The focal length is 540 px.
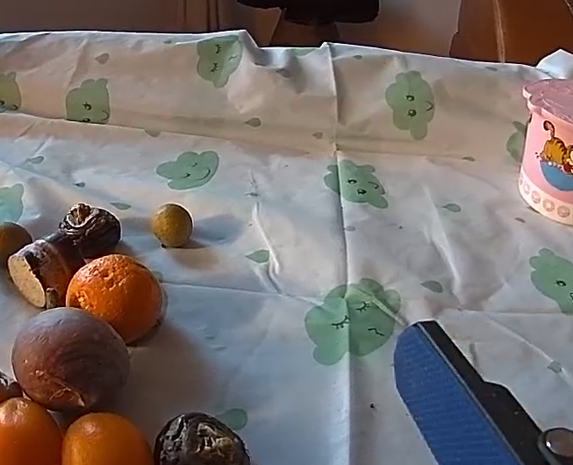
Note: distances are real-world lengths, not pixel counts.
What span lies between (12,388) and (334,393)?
14.0 centimetres

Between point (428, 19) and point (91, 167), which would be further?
point (428, 19)

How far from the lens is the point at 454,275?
318 mm

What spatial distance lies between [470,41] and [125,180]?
1.52 metres

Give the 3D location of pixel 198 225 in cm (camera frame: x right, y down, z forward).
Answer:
(-5.6, -0.4, 34.2)

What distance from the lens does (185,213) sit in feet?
1.05

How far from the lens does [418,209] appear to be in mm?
380

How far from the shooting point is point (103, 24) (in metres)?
1.86

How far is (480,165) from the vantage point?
0.44 meters

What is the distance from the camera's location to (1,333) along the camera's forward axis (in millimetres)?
243

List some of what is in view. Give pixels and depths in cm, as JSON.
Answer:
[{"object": "wrinkled dark fruit", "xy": [200, 458], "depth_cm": 18.4}, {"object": "bigger orange", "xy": [116, 296], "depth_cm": 23.7}, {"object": "large brown round fruit", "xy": [69, 358], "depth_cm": 19.1}]

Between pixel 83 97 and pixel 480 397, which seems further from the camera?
pixel 83 97

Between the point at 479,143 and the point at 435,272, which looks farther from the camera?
the point at 479,143

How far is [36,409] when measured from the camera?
0.18 metres

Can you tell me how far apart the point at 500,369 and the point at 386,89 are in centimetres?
27.6

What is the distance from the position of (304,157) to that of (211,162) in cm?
7.5

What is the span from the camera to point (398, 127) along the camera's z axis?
0.45 metres

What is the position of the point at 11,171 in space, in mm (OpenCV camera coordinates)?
(-200, -42, 357)
